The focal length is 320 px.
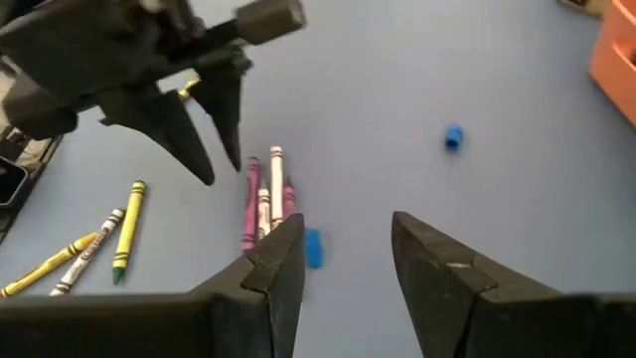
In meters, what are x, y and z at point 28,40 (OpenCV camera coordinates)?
(-0.119, -0.057, 0.132)

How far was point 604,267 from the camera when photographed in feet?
0.550

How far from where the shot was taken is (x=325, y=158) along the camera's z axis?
0.255 metres

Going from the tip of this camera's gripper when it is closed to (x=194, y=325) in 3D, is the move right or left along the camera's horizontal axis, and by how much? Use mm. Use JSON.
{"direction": "left", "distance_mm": 24}

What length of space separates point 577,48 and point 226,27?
0.859ft

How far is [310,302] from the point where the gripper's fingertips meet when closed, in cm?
10.7

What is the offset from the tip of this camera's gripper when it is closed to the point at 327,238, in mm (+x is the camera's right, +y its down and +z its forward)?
(-3, 22, 109)

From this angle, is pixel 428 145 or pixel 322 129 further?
pixel 322 129

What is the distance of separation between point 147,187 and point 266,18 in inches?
7.91

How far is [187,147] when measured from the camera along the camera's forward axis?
8.77 inches

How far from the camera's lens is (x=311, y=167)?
0.253 m

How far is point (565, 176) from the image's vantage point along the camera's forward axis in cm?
19.7

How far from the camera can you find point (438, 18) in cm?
31.0

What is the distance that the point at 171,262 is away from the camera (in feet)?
0.788

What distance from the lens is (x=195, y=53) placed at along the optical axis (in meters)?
0.190

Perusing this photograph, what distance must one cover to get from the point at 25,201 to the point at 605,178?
49.0 cm

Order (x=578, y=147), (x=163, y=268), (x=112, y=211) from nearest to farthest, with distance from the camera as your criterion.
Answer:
(x=578, y=147) < (x=163, y=268) < (x=112, y=211)

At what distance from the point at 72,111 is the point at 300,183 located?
152mm

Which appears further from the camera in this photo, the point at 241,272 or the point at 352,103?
the point at 352,103

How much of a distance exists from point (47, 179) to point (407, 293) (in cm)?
39.8

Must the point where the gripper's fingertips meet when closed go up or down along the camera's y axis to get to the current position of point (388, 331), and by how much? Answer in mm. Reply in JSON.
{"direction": "down", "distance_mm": 67}

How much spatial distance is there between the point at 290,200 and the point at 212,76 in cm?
9.8

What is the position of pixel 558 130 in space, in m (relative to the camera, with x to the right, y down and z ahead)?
(0.163, -0.032, 0.215)

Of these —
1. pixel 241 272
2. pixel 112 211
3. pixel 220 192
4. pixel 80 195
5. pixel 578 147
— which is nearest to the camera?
pixel 241 272

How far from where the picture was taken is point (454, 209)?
0.674 feet

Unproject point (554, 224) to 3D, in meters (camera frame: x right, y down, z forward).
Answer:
(0.138, 0.027, 0.185)

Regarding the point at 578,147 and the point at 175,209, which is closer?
the point at 578,147
